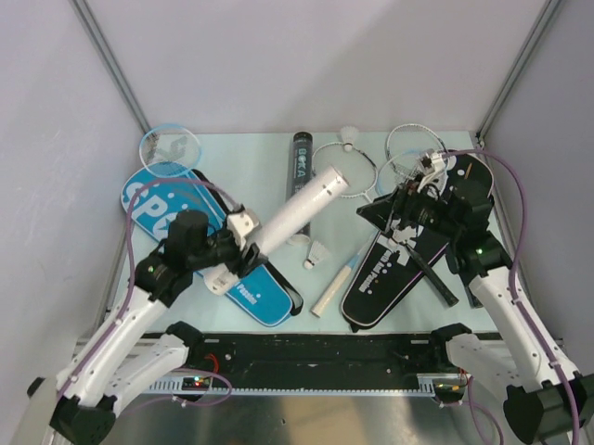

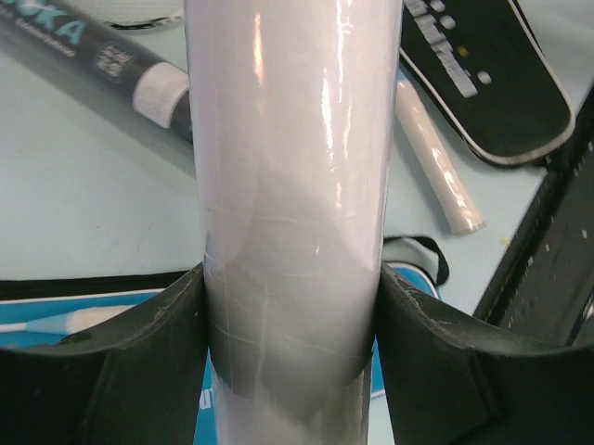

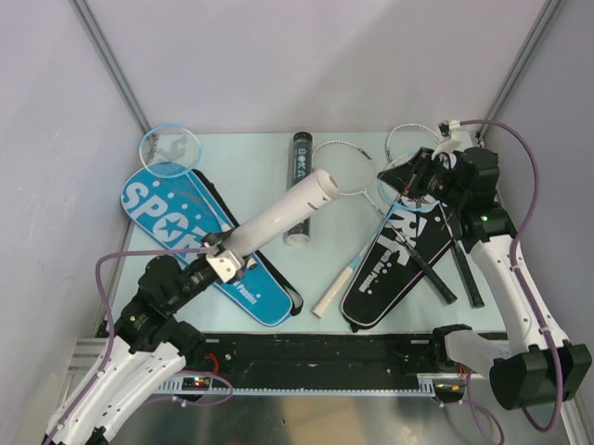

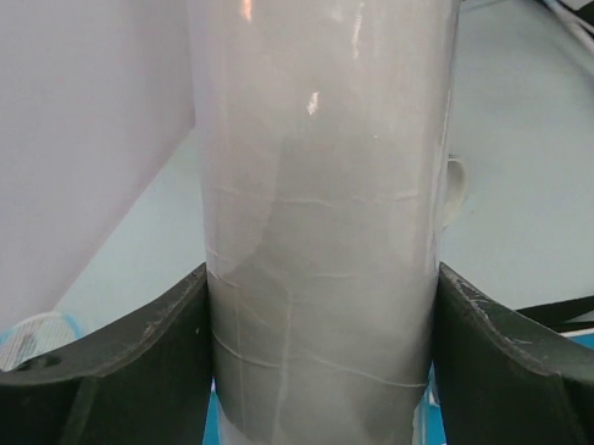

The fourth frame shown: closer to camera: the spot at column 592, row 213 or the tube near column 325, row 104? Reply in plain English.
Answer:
Between the spot at column 592, row 213 and the tube near column 325, row 104, the lens is nearest to the tube near column 325, row 104.
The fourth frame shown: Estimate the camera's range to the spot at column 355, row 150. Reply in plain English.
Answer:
From where the picture was taken, the spot at column 355, row 150 is about 3.5in away.
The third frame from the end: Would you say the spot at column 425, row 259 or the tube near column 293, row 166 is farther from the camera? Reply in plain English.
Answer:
Out of the spot at column 425, row 259 and the tube near column 293, row 166, the one further from the camera is the spot at column 425, row 259.
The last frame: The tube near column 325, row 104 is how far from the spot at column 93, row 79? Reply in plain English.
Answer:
Between the spot at column 93, row 79 and the tube near column 325, row 104, the distance is 24.5in.
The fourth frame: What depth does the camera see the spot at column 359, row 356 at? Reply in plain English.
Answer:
The estimated depth of the spot at column 359, row 356 from the camera is 4.1in.
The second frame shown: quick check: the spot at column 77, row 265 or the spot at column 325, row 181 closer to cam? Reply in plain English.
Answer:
In the comparison between the spot at column 77, row 265 and the spot at column 325, row 181, the closer to the camera is the spot at column 325, row 181.
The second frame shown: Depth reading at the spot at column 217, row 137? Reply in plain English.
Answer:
The range from the camera to the spot at column 217, row 137 is 3.7in.
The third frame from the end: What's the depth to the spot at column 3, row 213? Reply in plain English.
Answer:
The spot at column 3, row 213 is at a depth of 15.1in.
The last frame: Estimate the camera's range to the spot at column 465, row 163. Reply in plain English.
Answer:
The spot at column 465, row 163 sits 16.7in from the camera.
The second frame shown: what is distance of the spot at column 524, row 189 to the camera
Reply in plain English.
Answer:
The spot at column 524, row 189 lies at roughly 13.9in from the camera.
